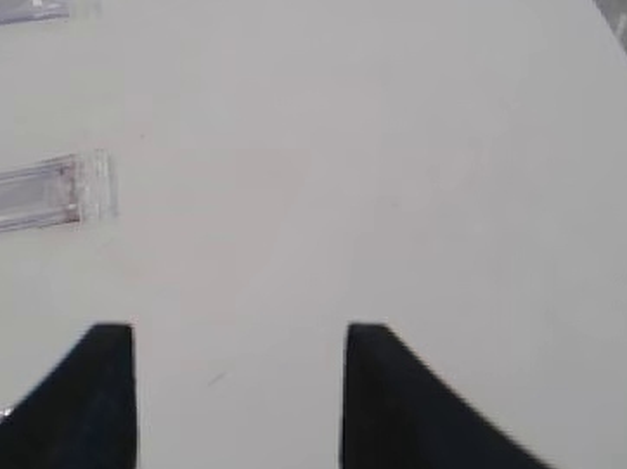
**Distance, point column 217, row 353 to point column 293, row 59 (m)? Return JSON.**
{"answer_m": 0.181}

**Where along the depth axis is point column 122, row 288, counting from the camera (m)? Return JSON.**
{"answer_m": 0.370}

**What distance separates point column 99, row 42 from the camera (m)? Return JSON.**
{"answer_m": 0.463}

**point column 513, row 253 vs point column 293, row 59, which is further away
Return JSON.**
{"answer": "point column 293, row 59"}

**Looking at this photo, what's the depth of point column 532, row 23 (m)? Return JSON.**
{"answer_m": 0.472}

**what depth is point column 392, row 97 at
Use m. Return JSON.**
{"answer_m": 0.439}

**Distance between point column 532, row 23 and point column 392, row 97 please
Use m. Return JSON.**
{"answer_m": 0.096}

